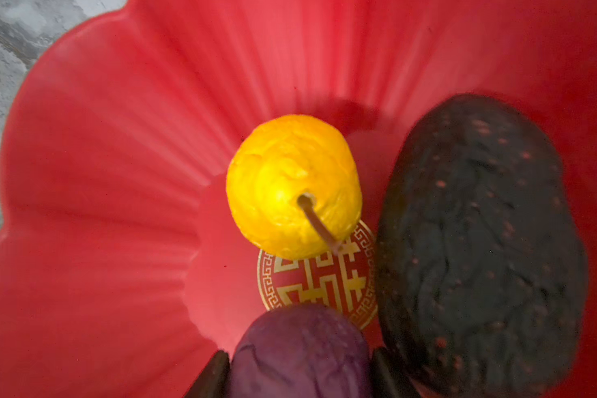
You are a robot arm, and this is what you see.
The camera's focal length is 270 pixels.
Query: If this photo were rotated 90 degrees clockwise, would the gold emblem near (316,280) be above or below the dark avocado-like fruit near (481,272)? Answer in JSON.
Result: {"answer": "above"}
Query: If the arm was aimed at the gold emblem near (316,280) but stopped at the dark avocado-like fruit near (481,272), on which side of its target did it miss, left or right? Answer in JSON.
Result: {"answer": "right"}
Query: Would the dark avocado-like fruit near (481,272) need a longer hook than the gold emblem near (316,280) to pull it in to the camera? Answer in JSON.
Result: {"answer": "no"}
Query: Under the rule 'ignore the gold emblem near (316,280) unless it is the nearer of it and the dark avocado-like fruit near (481,272) to the lens', is the gold emblem near (316,280) ignored? Answer in JSON.
Result: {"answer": "yes"}
